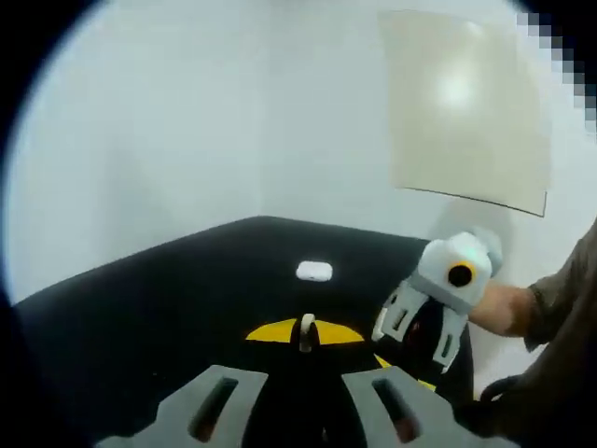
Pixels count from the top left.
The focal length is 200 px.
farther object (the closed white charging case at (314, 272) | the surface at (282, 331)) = closed white charging case at (314, 272)
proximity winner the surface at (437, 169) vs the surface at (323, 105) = surface at (437, 169)
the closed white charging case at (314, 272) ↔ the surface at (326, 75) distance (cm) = 65
